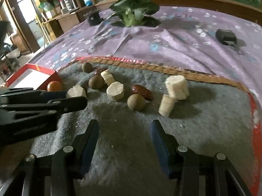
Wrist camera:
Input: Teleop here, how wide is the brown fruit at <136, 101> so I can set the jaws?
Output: About 1.0in across.
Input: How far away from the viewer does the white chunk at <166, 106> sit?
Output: 6.0in from the camera.
